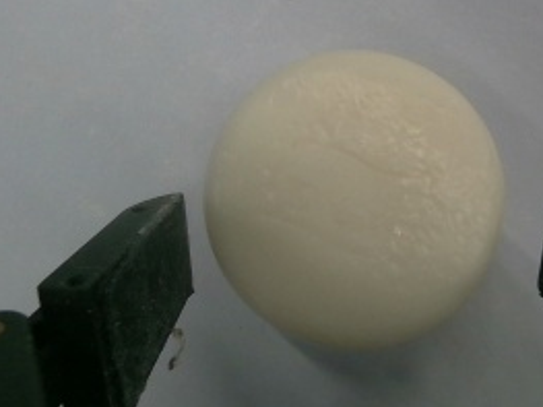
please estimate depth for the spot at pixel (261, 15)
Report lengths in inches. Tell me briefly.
The camera is separated from the spot at pixel (261, 15) by 5.0 inches.
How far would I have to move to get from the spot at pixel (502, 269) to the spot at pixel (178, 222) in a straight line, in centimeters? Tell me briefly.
distance from the spot at pixel (502, 269) to the spot at pixel (178, 222) is roughly 8.4 centimeters
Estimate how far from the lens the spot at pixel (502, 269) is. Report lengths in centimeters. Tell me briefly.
The distance from the camera to the spot at pixel (502, 269) is 11.3 centimeters.
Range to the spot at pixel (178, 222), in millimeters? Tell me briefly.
The camera is separated from the spot at pixel (178, 222) by 91 millimeters.
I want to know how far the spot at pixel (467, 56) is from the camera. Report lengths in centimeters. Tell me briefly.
In camera coordinates, the spot at pixel (467, 56) has a depth of 11.6 centimeters.
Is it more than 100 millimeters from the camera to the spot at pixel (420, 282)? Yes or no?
no
